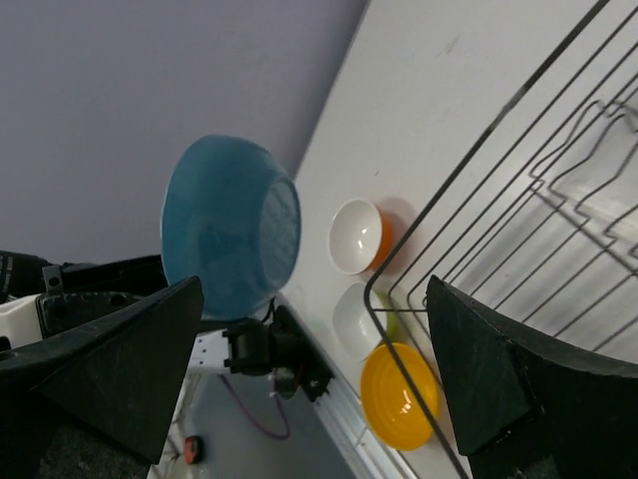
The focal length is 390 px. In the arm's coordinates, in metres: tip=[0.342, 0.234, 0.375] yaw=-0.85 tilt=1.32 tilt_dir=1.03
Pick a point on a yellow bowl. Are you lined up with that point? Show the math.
Yellow bowl: pixel (395, 416)
Going straight down, the gripper lands at: (614, 328)
Offset right in the picture ≈ -0.259 m
Offset up in the picture ≈ -0.100 m
Picture right, in the arm's axes = (cos(yaw), sin(yaw)) = (cos(-0.85), sin(-0.85)) = (0.660, -0.751)
Picture up, in the arm's axes = (-sin(yaw), cos(yaw)) = (0.751, 0.660)
Move = offset right × picture right + offset up × picture up = -0.259 × (0.660, -0.751) + (-0.100) × (0.751, 0.660) = (-0.246, 0.129) m
Target = tip + move = (0.342, 0.234) + (-0.246, 0.129) = (0.096, 0.363) m
Length of the move = √((-0.246)² + 0.129²) = 0.278 m
Lined up (within 0.02 m)? 0.278 ≥ 0.02, so no
